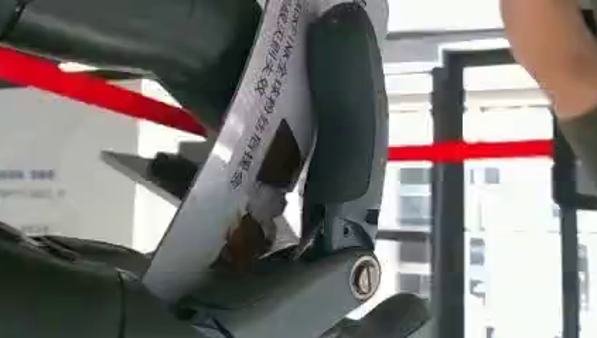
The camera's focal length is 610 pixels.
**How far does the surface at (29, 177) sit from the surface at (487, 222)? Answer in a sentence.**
My estimate is 246 cm.

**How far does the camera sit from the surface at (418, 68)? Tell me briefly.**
Estimated at 341 cm.

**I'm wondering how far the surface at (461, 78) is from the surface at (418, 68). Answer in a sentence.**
That's roughly 25 cm.

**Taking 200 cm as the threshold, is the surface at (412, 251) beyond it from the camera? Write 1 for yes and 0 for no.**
1

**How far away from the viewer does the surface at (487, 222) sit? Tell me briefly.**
Roughly 336 cm from the viewpoint.

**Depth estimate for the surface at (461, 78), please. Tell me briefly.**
340 cm from the camera.

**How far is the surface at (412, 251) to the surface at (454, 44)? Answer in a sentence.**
It's about 118 cm.

